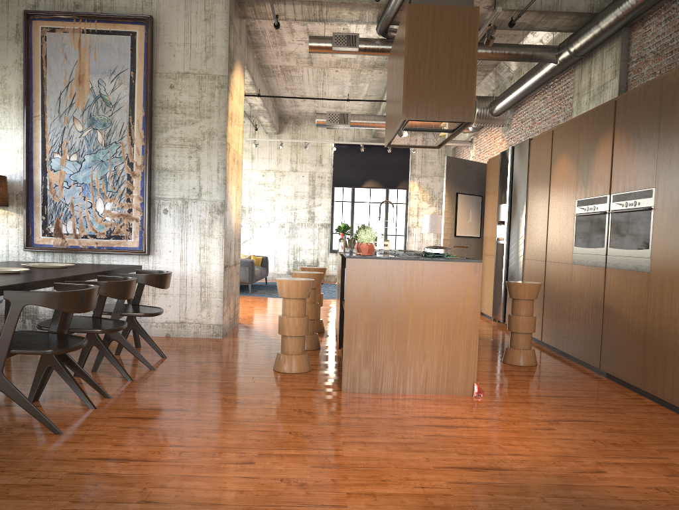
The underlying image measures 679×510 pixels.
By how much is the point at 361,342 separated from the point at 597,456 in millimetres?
2182

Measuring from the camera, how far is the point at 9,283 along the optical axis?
429 centimetres

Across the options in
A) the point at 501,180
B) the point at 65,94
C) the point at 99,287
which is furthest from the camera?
the point at 501,180

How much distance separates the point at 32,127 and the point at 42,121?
0.49 feet

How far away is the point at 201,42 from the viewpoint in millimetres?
7761

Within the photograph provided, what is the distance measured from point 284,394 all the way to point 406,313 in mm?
1326

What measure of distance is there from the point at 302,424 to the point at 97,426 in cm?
149

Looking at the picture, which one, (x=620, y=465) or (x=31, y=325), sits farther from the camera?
(x=31, y=325)

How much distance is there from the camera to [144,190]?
25.6 feet

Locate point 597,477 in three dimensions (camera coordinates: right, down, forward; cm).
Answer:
(158, 125, 361)

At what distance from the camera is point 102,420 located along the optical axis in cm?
439

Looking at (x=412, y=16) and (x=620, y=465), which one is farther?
(x=412, y=16)

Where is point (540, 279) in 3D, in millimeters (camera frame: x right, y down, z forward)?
(2856, 84, 8370)

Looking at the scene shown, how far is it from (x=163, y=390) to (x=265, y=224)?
14.0 m

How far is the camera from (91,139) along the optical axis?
775 centimetres

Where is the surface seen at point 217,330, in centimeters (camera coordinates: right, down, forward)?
(-166, 77, 800)

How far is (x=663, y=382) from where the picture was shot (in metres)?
5.26

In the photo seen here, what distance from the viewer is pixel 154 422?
4388 millimetres

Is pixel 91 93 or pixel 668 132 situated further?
pixel 91 93

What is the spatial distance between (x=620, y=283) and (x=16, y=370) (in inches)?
243

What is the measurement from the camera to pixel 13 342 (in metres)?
4.20

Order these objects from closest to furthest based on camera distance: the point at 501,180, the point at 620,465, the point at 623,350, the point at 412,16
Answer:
the point at 620,465
the point at 412,16
the point at 623,350
the point at 501,180

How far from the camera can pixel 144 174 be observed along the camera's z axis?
307 inches
